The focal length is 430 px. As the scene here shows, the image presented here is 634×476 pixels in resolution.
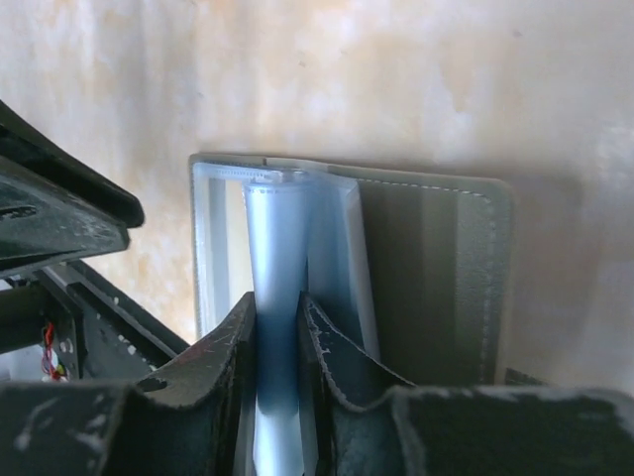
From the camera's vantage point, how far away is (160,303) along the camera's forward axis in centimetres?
25.5

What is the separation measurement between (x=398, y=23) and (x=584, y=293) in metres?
0.086

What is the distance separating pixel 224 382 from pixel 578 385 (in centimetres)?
8.5

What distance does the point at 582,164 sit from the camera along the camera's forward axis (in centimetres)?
9.8

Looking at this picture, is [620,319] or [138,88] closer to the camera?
[620,319]

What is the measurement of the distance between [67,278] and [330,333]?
0.379 meters

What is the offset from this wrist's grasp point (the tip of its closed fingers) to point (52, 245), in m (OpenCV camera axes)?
(-0.094, -0.018, 0.017)

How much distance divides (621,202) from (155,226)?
0.220 meters

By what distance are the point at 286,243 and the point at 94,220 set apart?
0.278ft

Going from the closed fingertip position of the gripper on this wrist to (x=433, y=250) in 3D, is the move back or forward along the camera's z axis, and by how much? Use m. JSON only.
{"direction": "back", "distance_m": 0.025}

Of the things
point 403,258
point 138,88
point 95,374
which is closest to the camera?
point 403,258

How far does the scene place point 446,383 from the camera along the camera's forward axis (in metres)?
0.127

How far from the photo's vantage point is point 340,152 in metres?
0.144

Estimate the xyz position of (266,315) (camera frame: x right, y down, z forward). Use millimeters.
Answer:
(-16, 24, 131)

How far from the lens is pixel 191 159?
0.675 ft

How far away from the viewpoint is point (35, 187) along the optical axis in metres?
0.152

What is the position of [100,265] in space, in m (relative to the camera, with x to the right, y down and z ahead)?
(-0.168, 0.021, 0.321)

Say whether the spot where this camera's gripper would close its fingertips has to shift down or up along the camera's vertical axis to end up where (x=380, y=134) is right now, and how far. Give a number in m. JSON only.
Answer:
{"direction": "up", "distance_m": 0.053}

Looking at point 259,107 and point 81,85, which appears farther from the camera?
point 81,85

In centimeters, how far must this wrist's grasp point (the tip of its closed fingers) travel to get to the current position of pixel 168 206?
11.4

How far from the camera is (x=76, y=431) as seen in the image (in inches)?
1.16

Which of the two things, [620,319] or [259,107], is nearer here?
[620,319]

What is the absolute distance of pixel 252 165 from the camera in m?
0.175

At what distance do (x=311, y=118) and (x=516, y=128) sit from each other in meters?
0.069

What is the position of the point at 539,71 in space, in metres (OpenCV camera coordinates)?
(0.051, -0.038, 0.101)

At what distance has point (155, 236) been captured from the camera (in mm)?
248

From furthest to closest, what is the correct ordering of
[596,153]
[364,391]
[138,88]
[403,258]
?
[138,88] > [403,258] > [596,153] > [364,391]
